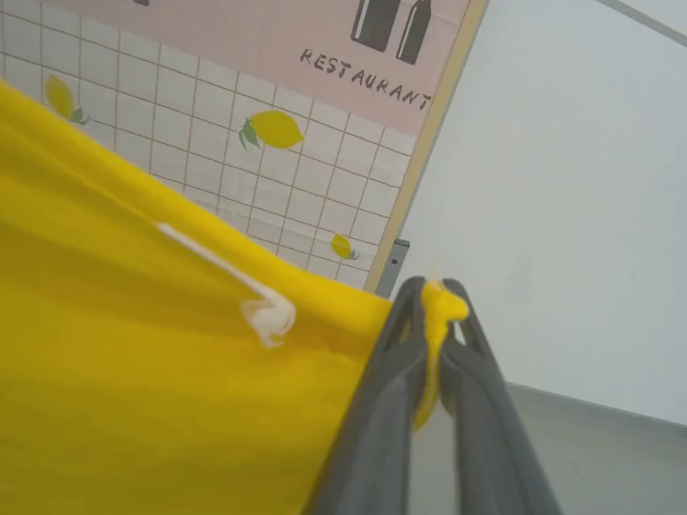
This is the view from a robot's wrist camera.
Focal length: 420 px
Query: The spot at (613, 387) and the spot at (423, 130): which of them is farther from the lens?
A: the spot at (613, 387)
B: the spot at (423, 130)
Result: A
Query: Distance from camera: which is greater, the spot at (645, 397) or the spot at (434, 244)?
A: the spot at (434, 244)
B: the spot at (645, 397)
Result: B
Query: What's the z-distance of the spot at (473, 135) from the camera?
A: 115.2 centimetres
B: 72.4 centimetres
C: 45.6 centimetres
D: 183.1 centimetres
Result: B
